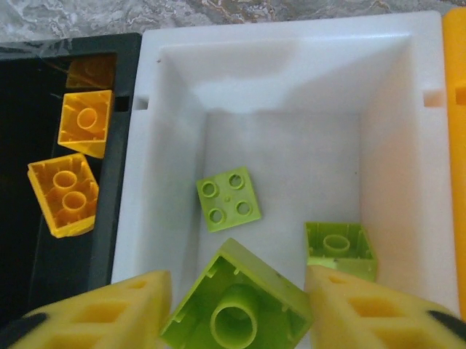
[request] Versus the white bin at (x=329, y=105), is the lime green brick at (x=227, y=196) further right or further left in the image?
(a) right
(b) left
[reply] (b)
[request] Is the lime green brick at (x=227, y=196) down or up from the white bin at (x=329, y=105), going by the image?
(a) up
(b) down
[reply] (b)
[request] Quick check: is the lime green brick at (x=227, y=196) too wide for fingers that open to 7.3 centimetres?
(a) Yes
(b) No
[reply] (b)
